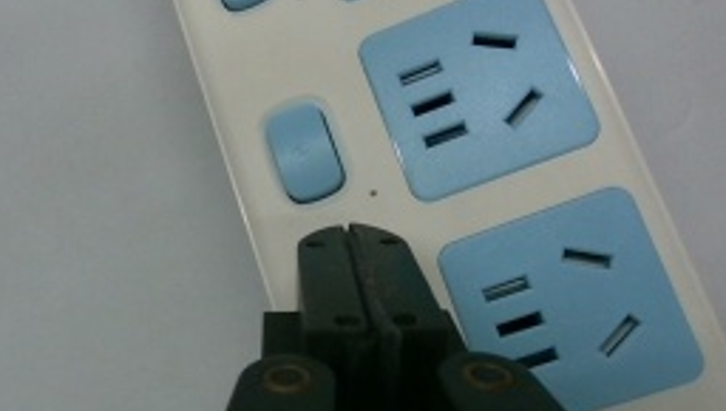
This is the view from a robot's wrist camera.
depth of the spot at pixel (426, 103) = 11.6 centimeters
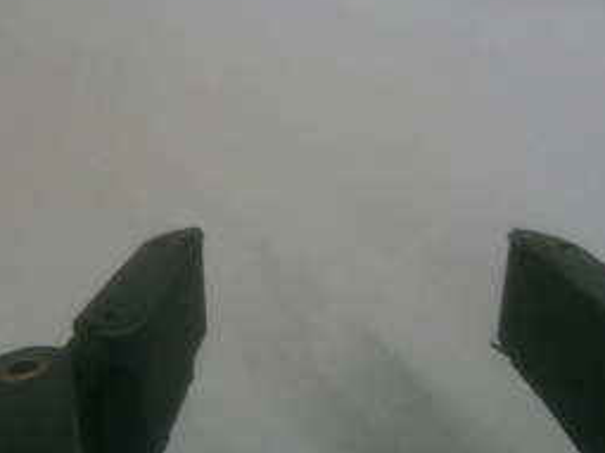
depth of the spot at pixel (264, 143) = 21.0 centimeters
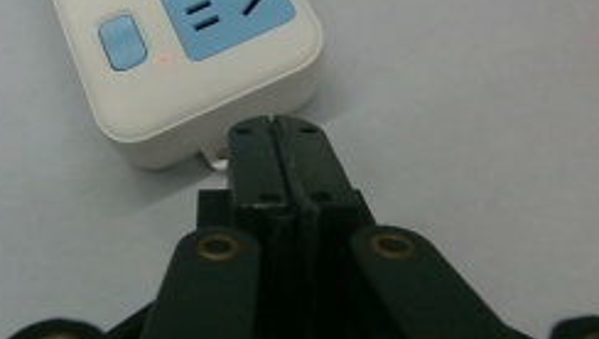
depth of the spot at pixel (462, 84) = 17.9 centimeters
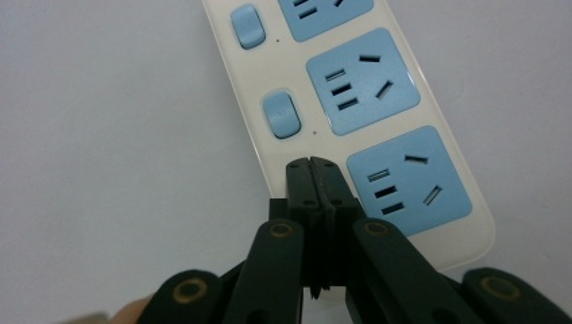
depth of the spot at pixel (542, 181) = 12.2 centimeters
